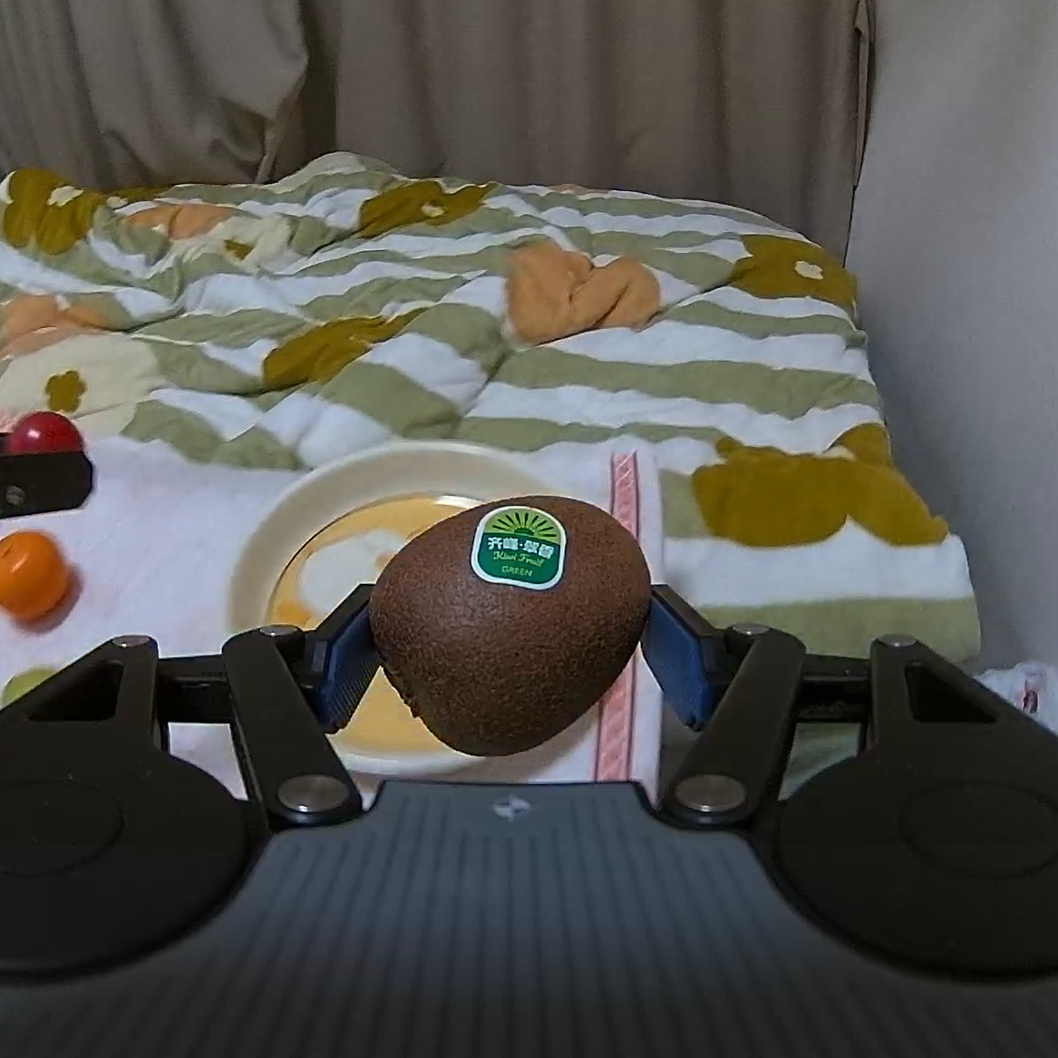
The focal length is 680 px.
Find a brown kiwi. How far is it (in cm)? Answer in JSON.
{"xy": [509, 651], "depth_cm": 11.3}
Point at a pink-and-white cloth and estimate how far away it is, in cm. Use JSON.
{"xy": [183, 515], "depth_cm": 40.6}
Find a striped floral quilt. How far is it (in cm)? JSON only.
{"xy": [410, 334], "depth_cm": 80.3}
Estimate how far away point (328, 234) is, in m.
1.112
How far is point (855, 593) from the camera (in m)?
0.454
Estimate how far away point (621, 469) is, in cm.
43.7
